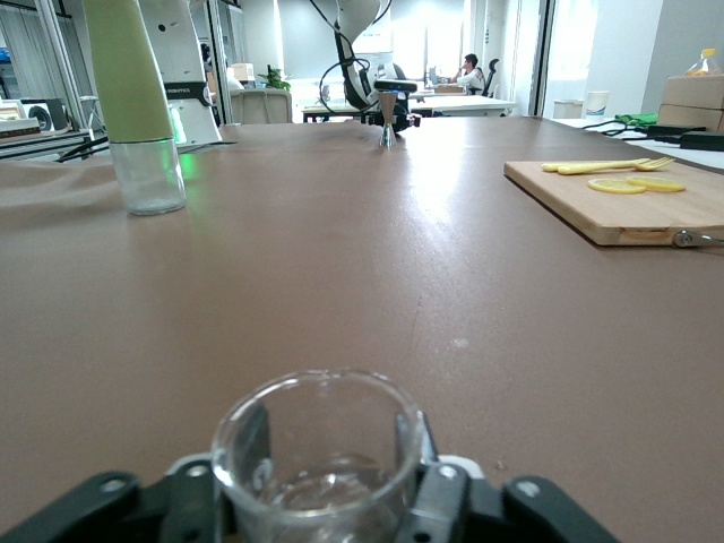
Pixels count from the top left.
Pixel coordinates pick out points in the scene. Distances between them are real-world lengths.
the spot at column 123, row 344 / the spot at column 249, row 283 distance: 9.6 centimetres.
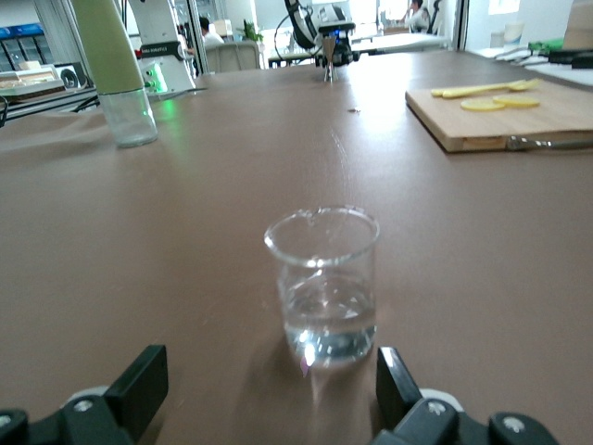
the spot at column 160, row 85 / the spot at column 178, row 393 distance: 109.4 centimetres.
